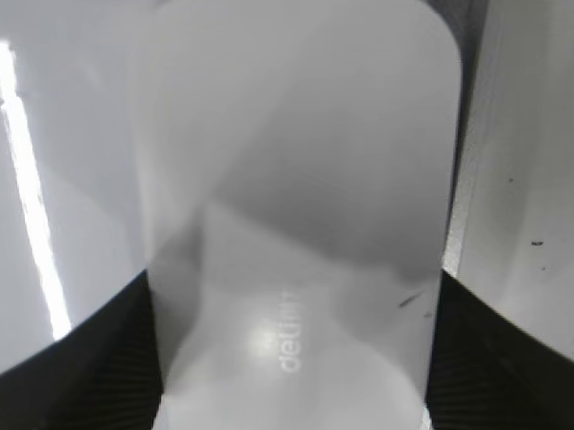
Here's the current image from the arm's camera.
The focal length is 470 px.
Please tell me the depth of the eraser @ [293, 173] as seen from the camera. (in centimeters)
I'd estimate 8.8cm.
